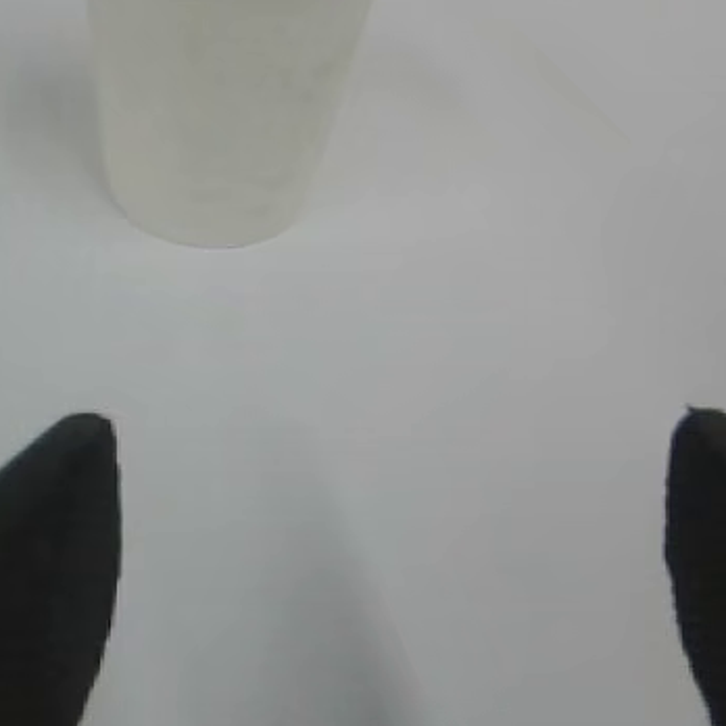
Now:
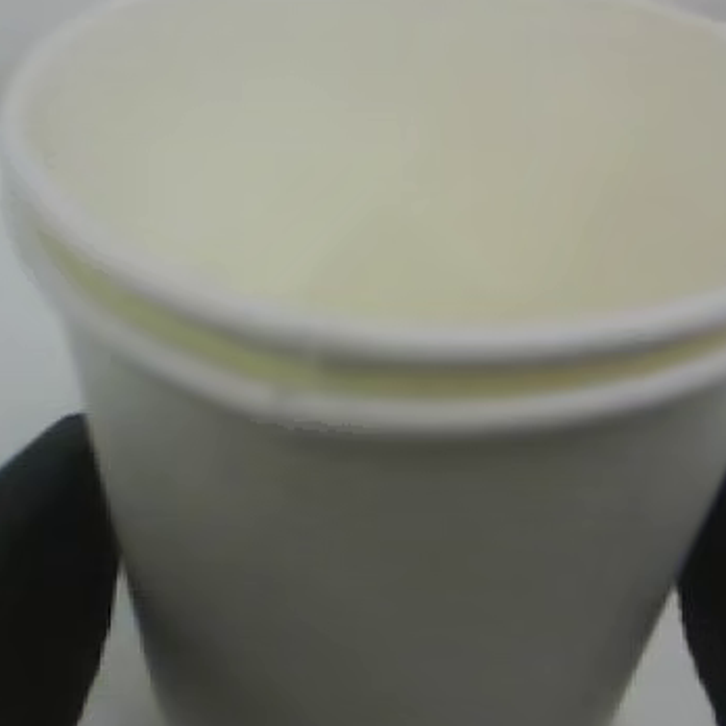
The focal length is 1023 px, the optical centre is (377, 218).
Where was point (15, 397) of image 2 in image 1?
[41, 21]
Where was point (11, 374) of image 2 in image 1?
[38, 9]
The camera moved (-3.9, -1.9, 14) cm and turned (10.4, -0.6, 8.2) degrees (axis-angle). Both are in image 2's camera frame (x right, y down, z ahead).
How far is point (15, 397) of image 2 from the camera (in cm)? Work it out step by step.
Same point in image 1: (41, 21)
Lens distortion: small
With the camera's turn undone = (41, 21) rotated by (-10.4, 0.6, -8.2) degrees = (46, 257)
Disparity in y = 257 − 397 = -140 px
Pixels from centre = 257 − 218 = 39 px
Depth = (focal length × move down − pixels from centre × move ahead) / disparity = (1023 × (-1.9) − 39 × 14) / (-140) = (-1943.7 − 546) / (-140) = -2489.7 / (-140) = 17.8 cm
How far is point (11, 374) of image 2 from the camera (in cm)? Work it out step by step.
Same point in image 1: (38, 9)
Lens distortion: small
With the camera's turn undone = (38, 9) rotated by (-10.4, 0.6, -8.2) degrees = (42, 246)
Disparity in y = 246 − 374 = -128 px
Pixels from centre = 246 − 218 = 28 px
Depth = (focal length × move down − pixels from centre × move ahead) / disparity = (1023 × (-1.9) − 28 × 14) / (-128) = (-1943.7 − 392) / (-128) = -2335.7 / (-128) = 18.2 cm
